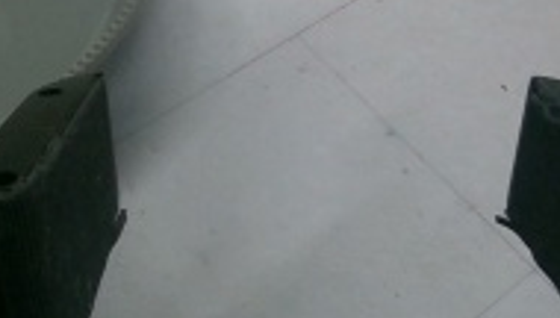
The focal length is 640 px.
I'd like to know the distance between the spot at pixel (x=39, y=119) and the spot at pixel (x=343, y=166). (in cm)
Around 9.0 cm.

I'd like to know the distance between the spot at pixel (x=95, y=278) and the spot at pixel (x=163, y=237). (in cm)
Around 6.0 cm.

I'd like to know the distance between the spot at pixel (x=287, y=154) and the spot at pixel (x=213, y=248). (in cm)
Around 3.2 cm.

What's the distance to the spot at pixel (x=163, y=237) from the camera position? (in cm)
It's about 15.5 cm away.

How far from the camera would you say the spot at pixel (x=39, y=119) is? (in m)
It's 0.090 m away.

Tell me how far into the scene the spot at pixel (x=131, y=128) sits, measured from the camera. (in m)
The camera is 0.171 m from the spot at pixel (x=131, y=128).

